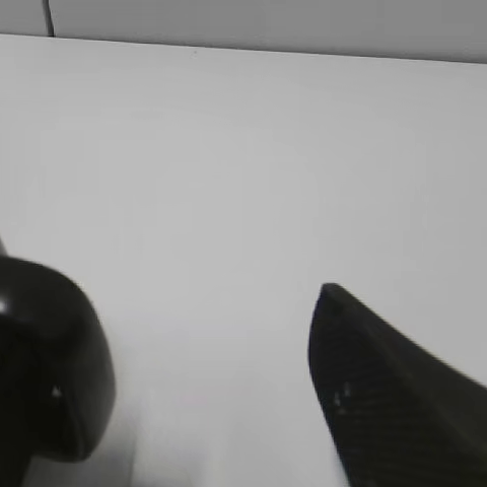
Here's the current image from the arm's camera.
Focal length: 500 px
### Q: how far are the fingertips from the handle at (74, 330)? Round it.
approx 0.04 metres

